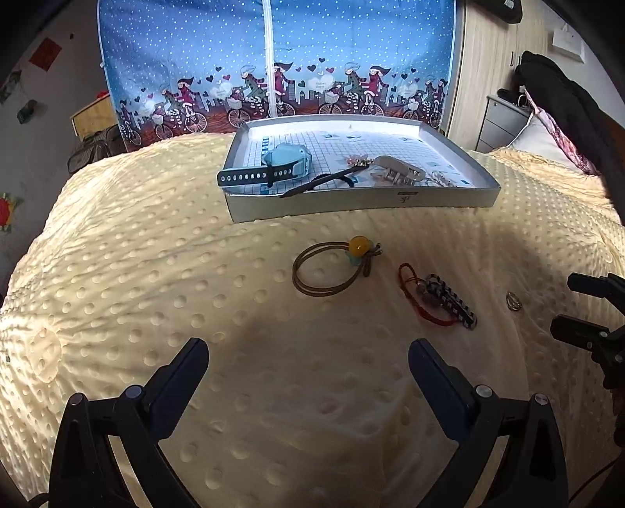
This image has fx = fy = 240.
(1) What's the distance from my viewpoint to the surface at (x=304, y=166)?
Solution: Looks like 0.248 m.
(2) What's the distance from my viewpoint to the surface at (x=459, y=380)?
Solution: Looks like 0.068 m.
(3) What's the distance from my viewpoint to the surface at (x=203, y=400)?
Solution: Looks like 0.117 m.
